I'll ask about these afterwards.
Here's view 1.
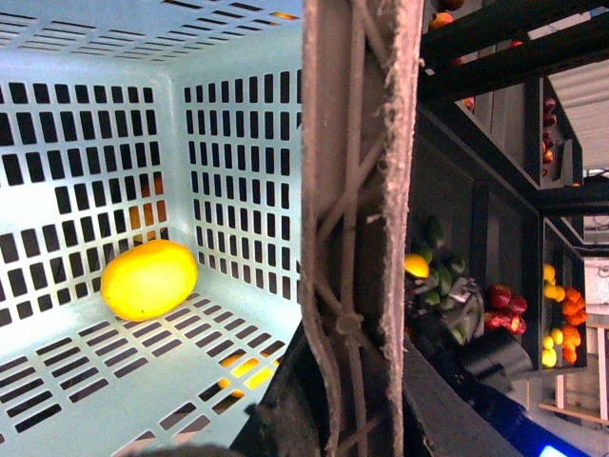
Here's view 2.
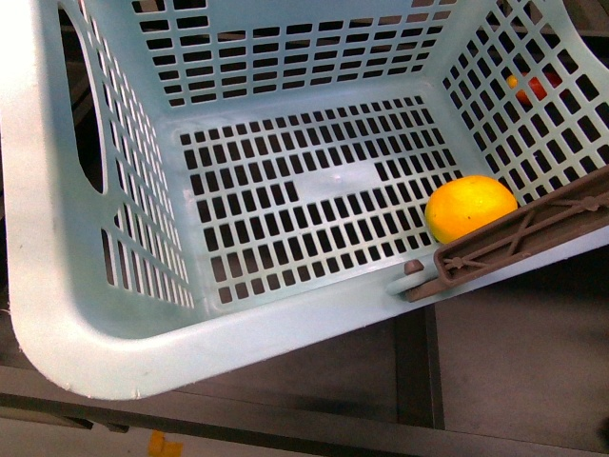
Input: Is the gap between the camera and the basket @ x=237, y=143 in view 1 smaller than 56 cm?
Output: Yes
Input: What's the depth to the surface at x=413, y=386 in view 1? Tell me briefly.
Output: I'd say 7.9 cm.
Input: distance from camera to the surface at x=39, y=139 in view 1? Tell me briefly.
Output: Around 26.6 cm.
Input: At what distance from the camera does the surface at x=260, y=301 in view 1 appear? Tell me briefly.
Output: Approximately 32.9 cm.
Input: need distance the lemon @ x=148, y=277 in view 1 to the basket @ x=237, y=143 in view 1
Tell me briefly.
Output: About 12.8 cm, straight-line.
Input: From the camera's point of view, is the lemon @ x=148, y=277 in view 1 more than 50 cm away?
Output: No
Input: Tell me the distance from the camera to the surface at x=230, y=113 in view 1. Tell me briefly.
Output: About 29.3 cm.
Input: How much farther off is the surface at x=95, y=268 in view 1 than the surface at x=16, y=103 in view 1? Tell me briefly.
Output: Roughly 6.8 cm.
